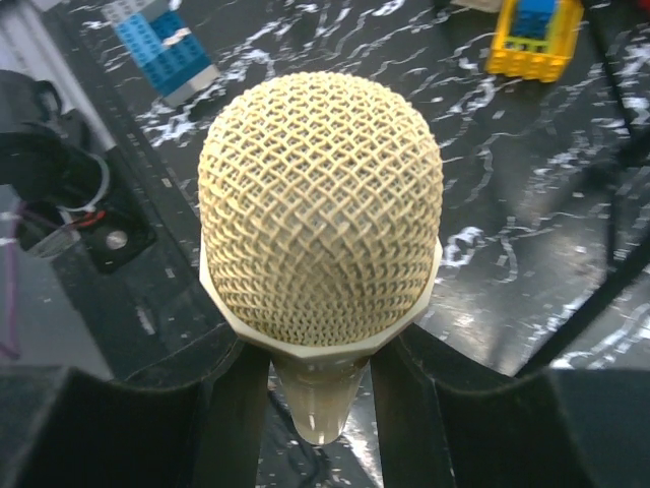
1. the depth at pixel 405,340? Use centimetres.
9.6 centimetres
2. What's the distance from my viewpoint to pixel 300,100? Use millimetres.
68 millimetres
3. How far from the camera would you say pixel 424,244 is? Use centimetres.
7.5 centimetres
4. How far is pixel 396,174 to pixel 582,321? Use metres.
0.231 metres
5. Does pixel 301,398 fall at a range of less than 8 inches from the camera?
yes
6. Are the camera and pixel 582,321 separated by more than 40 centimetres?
no
